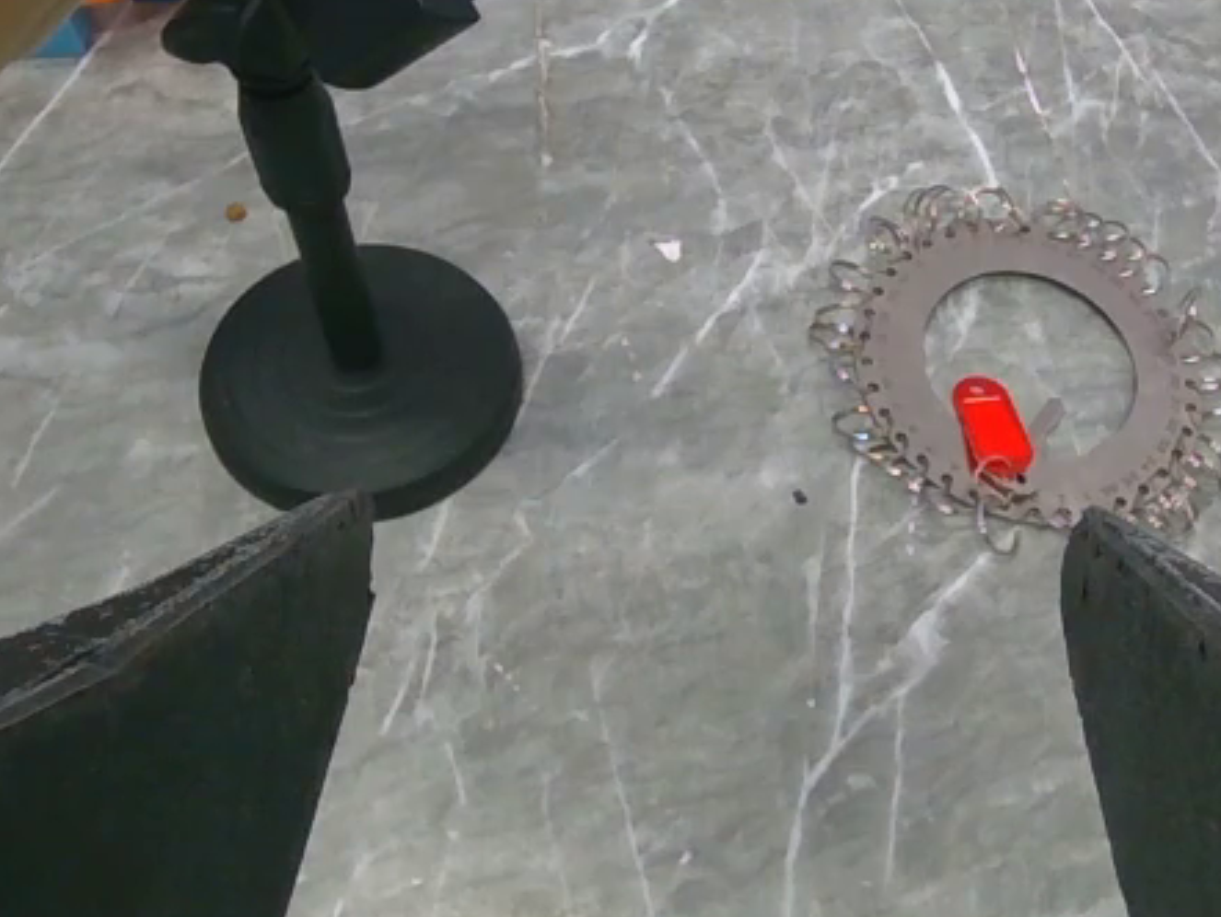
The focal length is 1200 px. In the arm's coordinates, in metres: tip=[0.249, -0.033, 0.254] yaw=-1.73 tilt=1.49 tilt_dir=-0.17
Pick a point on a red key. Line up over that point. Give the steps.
Red key: at (995, 435)
Going straight down, the gripper lands at: (633, 909)
Offset right in the image ≈ 0.123 m
Offset up in the image ≈ 0.167 m
Image right, in the arm's axes = (cos(yaw), sin(yaw)) = (cos(-1.73), sin(-1.73)) = (-0.159, -0.987)
Image up, in the arm's axes = (-sin(yaw), cos(yaw)) = (0.987, -0.159)
Move = offset right · image right + offset up · image up = 0.123 · (-0.159, -0.987) + 0.167 · (0.987, -0.159) = (0.145, -0.148) m
Goal = tip + move = (0.249, -0.033) + (0.145, -0.148) = (0.394, -0.181) m
Length of the move = √(0.145² + (-0.148)²) = 0.207 m
Lined up to begin with (within 0.02 m)? 0.207 ≥ 0.02, so no
